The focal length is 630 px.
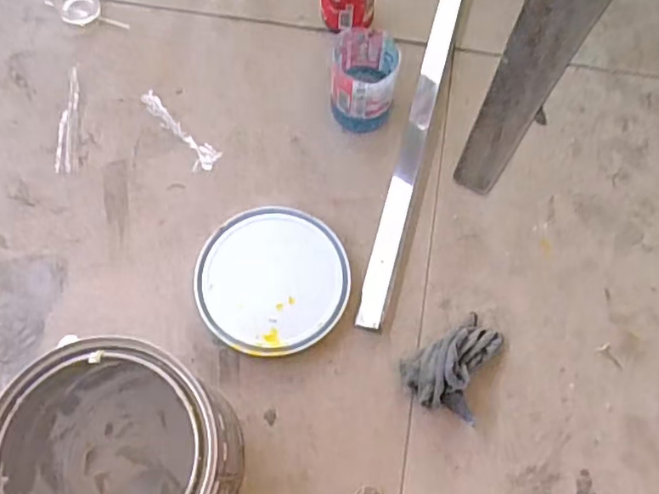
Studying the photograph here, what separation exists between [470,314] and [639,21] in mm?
378

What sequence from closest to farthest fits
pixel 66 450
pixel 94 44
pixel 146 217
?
pixel 66 450, pixel 146 217, pixel 94 44

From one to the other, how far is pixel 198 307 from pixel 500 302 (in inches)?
10.89

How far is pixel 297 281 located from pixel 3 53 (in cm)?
40.5

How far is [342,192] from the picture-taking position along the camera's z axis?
0.62m

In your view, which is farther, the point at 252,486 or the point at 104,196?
the point at 104,196

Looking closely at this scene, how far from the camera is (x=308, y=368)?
563 mm

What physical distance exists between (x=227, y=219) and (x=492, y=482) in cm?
33.2

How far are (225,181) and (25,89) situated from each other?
0.780ft

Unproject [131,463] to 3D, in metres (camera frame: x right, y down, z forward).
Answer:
(-0.167, 0.182, 0.532)

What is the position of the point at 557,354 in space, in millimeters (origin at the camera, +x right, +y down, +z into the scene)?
(205, 97, 567)

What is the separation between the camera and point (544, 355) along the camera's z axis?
1.860 feet

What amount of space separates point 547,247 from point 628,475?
0.688 ft

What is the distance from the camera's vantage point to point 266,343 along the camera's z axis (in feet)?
1.83

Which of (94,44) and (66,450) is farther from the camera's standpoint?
(94,44)

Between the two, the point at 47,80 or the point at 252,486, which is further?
the point at 47,80

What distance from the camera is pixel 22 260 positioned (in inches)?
23.49

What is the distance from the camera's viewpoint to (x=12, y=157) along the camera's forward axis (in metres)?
0.63

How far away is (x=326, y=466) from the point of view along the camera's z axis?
0.53 meters

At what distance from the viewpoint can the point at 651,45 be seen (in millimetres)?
668

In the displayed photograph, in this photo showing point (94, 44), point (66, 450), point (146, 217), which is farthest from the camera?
point (94, 44)

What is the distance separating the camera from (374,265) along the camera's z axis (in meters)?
0.59

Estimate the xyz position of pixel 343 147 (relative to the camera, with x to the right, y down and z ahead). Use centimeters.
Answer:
(1.4, -10.1, 63.6)
